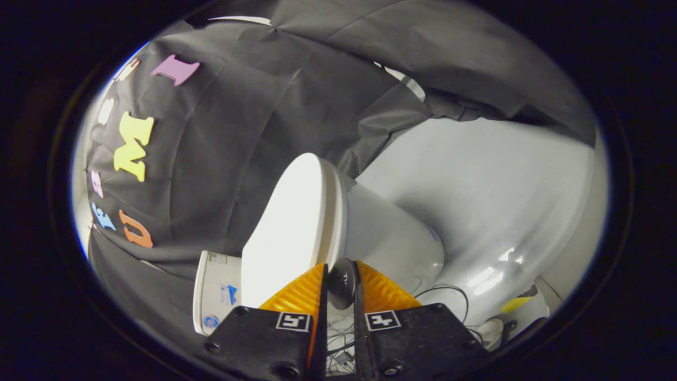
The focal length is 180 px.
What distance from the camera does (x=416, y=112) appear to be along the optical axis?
27.38 inches

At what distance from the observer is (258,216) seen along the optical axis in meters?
0.985

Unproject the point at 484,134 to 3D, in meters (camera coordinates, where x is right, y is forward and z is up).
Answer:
(0.460, 0.403, 0.208)

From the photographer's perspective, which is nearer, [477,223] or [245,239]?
[477,223]

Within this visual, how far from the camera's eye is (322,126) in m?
0.827

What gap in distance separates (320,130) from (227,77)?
1.898 feet

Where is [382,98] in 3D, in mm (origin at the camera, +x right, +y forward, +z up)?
(205, 734, 499)

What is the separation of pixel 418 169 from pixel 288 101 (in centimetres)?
66.1

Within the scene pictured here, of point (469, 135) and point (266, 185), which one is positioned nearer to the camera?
point (469, 135)

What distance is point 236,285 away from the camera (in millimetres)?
424

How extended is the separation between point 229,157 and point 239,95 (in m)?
0.348

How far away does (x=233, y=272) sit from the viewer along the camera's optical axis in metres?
0.468

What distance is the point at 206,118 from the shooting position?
1.968ft

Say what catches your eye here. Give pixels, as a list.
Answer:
- small dark knob [341,282]
- lid [289,235]
- toilet [382,235]
- floor [500,184]

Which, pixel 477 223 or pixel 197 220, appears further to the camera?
pixel 197 220

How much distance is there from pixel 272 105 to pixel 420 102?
2.203 feet

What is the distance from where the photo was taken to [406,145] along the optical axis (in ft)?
2.463

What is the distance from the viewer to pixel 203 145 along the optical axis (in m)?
0.661
